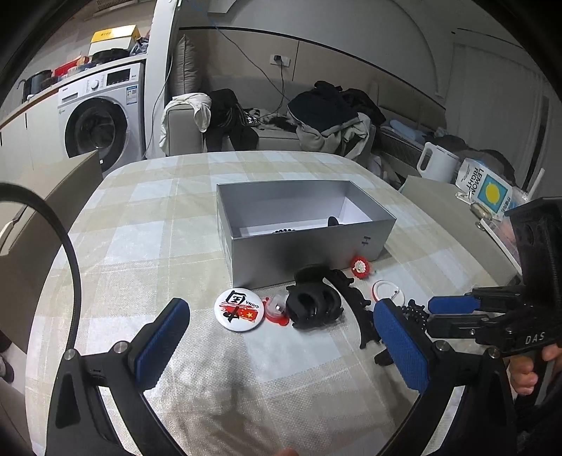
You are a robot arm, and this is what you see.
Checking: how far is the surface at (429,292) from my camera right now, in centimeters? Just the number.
22

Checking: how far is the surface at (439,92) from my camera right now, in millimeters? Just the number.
1999

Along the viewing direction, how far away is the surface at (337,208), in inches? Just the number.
12

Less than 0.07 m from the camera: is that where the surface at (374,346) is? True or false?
False.

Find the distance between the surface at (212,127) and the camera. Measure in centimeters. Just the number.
99

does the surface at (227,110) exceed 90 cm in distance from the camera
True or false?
True.

